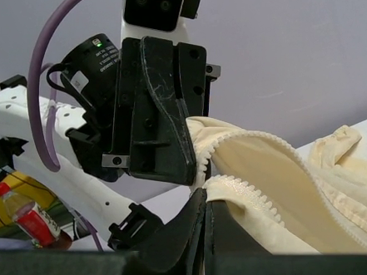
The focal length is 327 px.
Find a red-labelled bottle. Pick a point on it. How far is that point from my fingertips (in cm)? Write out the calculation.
Where the fingertips would meet: pixel (208, 196), depth ≈ 14.9 cm
Red-labelled bottle: pixel (33, 220), depth ≈ 76.7 cm
Ahead = object depth − fingertip depth = 76.7 − 14.9 = 61.8 cm
Right of the fingertips ≈ -44.2 cm
Down from the fingertips ≈ 12.7 cm
Total distance = √(ahead² + right² + down²) = √(61.8² + (-44.2)² + 12.7²) = 77.0 cm
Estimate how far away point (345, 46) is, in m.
0.718
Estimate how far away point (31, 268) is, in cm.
3.3
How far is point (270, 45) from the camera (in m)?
0.707
